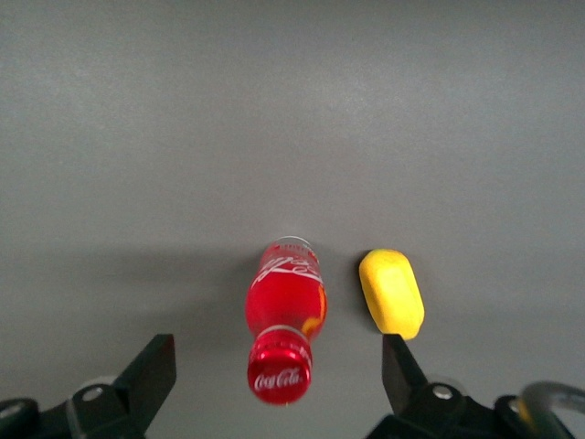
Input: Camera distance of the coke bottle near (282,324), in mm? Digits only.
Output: 174
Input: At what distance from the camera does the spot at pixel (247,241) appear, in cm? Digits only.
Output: 32.5
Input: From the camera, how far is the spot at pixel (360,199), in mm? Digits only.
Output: 321
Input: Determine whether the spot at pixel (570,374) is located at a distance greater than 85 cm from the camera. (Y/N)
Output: N
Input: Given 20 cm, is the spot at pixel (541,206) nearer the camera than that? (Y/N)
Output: N
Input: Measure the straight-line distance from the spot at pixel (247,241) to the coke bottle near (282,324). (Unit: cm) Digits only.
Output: 15.9
